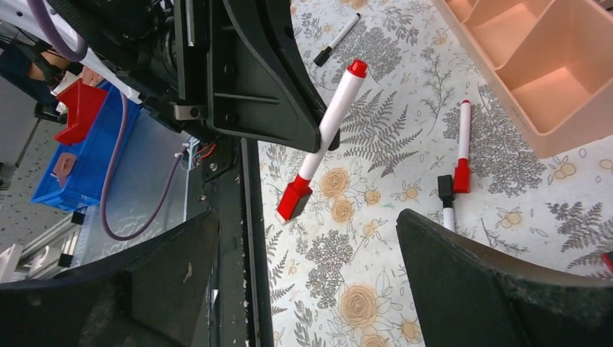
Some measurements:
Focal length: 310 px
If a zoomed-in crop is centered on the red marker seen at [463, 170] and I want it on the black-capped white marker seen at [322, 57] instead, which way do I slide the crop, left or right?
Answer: Left.
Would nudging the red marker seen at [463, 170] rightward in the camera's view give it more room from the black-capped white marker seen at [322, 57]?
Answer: Yes.
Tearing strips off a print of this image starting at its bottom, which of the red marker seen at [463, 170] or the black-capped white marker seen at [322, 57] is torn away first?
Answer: The red marker.
